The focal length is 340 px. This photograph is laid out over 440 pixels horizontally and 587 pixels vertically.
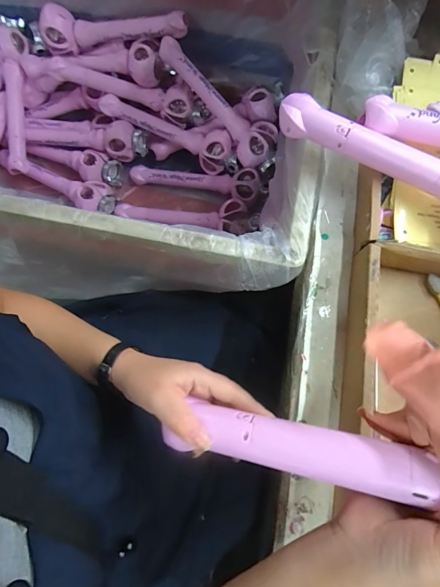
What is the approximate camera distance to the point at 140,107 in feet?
2.578

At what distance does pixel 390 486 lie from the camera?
235 millimetres

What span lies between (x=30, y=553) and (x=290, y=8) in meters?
0.849

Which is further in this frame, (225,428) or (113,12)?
(113,12)

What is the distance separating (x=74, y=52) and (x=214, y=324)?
71.9 centimetres

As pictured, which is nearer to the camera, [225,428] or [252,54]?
[225,428]

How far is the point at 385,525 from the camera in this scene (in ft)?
0.781

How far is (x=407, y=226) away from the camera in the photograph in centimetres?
41.9

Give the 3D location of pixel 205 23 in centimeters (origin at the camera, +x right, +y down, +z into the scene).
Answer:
(-3.3, -58.8, 70.5)

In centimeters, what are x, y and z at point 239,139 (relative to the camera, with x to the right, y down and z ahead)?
(4.5, -35.8, 76.1)

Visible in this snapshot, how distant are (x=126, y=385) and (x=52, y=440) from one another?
7.2 centimetres

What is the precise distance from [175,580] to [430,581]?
337 millimetres

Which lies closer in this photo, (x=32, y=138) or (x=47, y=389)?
(x=47, y=389)

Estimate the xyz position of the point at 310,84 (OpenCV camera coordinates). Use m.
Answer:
(0.137, -0.316, 0.496)

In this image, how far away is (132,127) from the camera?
2.583ft

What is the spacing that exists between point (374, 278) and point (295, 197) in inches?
5.74

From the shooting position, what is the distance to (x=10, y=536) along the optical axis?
0.693ft

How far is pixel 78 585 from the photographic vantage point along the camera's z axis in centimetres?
23.8

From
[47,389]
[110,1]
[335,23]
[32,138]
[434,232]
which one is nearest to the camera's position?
[47,389]

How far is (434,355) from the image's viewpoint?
23.3 centimetres

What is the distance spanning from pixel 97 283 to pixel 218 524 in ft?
1.355

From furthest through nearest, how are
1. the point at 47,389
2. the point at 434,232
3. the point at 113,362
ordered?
the point at 434,232
the point at 113,362
the point at 47,389

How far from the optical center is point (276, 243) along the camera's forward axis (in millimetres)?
420
